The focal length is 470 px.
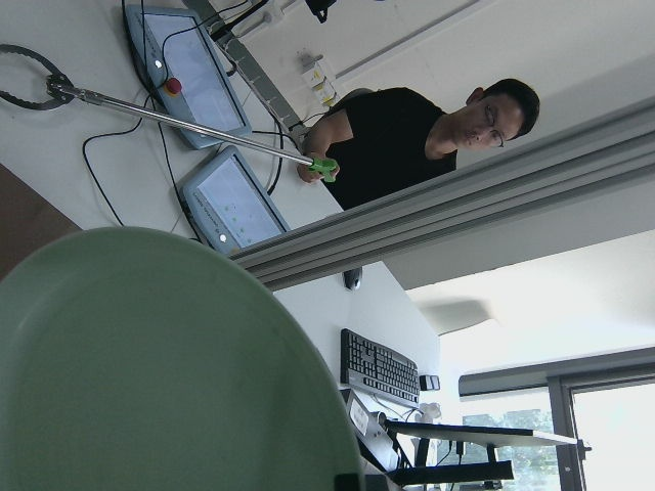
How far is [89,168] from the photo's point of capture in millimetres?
771

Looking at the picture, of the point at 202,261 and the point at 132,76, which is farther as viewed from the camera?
the point at 132,76

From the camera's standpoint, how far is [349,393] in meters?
1.13

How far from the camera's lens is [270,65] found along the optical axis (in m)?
2.57

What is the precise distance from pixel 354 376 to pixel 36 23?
1007 mm

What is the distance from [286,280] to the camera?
56.9cm

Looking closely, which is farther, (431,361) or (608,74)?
(608,74)

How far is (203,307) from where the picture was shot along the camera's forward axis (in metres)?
0.19

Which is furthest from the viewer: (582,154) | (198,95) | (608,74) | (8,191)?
(608,74)

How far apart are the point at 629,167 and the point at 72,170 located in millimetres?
741

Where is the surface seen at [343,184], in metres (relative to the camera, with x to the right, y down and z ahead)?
(0.056, -0.221, 1.669)

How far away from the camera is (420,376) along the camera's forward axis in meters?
1.62

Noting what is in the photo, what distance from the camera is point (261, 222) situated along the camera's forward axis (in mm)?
1061

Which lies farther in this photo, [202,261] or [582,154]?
[582,154]

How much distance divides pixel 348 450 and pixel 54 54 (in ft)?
2.79

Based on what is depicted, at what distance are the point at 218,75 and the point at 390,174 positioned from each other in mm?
746

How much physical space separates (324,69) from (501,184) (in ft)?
7.43

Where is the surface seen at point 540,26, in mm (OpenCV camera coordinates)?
(984, -1022, 2185)

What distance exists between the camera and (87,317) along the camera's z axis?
7.29 inches

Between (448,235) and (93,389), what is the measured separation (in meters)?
0.36

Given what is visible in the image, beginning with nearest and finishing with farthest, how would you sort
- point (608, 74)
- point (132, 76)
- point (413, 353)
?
1. point (132, 76)
2. point (413, 353)
3. point (608, 74)

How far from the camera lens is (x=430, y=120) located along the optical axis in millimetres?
1604

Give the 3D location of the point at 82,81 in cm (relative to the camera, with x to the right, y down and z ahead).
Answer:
(-41.7, -28.3, 80.6)
